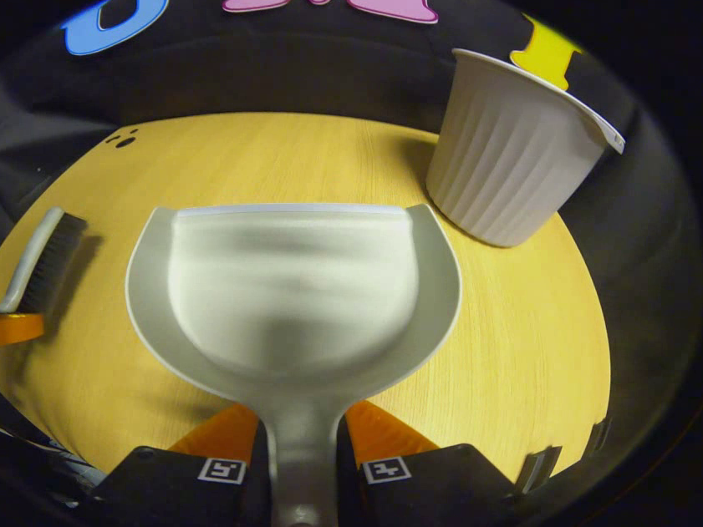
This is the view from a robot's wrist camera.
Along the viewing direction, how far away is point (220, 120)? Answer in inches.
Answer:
~16.0 in.
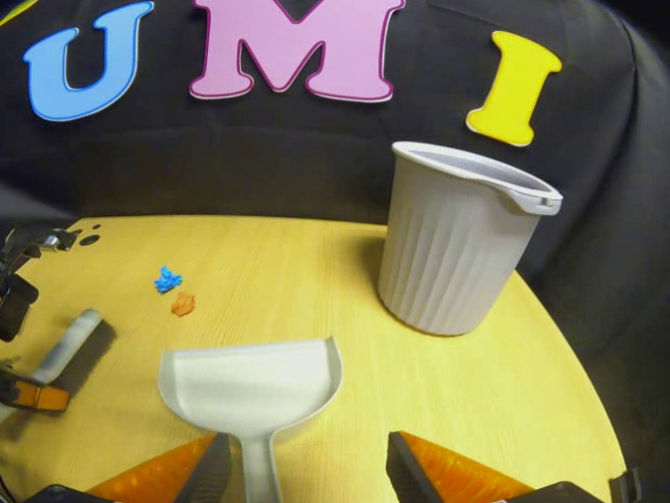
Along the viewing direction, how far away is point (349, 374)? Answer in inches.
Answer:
~13.7 in.
